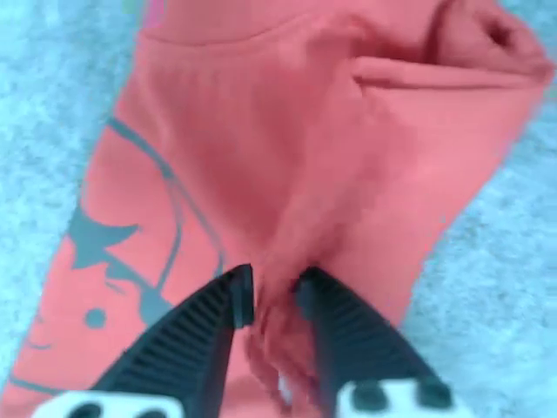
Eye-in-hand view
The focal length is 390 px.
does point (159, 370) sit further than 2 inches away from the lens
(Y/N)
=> Y
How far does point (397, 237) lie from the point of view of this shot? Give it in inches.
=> 5.3
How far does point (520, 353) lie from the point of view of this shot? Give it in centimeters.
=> 15.2
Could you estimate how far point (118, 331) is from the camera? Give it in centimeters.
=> 15.6
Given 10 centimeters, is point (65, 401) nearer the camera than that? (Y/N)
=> Y
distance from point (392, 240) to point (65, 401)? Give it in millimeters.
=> 104
